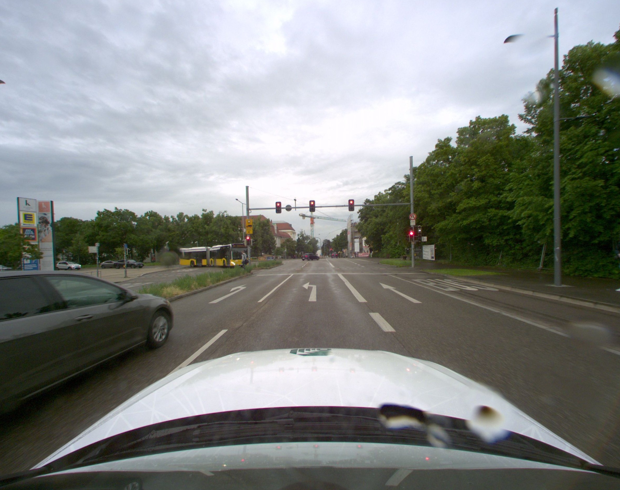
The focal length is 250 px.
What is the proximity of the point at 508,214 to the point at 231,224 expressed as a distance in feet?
232

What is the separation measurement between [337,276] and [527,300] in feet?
29.3

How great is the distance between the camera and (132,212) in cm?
6163

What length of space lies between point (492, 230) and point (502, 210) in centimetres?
187

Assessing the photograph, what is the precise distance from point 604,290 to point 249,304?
11.4m

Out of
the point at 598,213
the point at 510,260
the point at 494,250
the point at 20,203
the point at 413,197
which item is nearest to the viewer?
the point at 598,213

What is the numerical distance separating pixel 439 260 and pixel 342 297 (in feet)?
78.9

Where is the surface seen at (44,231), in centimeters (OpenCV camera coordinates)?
(-3562, -181, 3366)

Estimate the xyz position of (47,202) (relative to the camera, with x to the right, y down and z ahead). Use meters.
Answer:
(-35.16, -5.53, 33.74)

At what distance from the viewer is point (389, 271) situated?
19.7 m

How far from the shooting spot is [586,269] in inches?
474

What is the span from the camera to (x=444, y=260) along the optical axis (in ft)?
85.7

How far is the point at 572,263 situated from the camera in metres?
12.3

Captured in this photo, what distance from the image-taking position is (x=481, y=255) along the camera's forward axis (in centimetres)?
2010

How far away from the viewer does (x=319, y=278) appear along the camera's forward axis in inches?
578

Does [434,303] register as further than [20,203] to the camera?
No

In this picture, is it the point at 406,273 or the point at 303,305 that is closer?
the point at 303,305

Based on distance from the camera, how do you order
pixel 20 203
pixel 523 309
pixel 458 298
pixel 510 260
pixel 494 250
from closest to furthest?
pixel 523 309 → pixel 458 298 → pixel 510 260 → pixel 494 250 → pixel 20 203

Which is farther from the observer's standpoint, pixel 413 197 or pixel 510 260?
pixel 413 197

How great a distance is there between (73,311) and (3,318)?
66 cm

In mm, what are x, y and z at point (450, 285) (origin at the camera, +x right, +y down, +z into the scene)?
(6265, 1795, 11336)

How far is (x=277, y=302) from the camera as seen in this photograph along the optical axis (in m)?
7.78

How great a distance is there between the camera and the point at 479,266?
2015 centimetres
